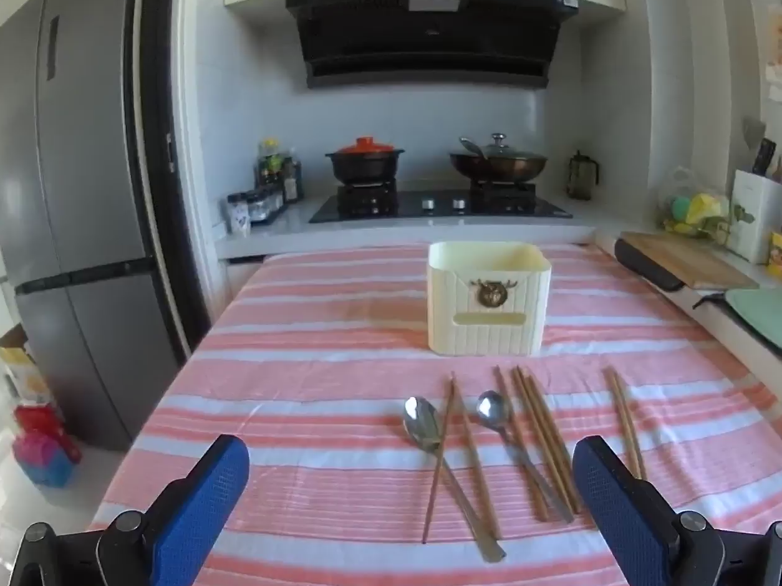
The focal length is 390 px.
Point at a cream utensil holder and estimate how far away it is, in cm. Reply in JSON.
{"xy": [487, 291], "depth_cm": 47.7}
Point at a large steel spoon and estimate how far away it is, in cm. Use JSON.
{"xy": [421, 426], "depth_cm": 38.8}
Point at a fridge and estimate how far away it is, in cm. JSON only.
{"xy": [92, 237], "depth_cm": 81.8}
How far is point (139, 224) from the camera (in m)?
0.815
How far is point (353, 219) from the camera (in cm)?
101.1
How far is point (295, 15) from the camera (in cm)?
86.8
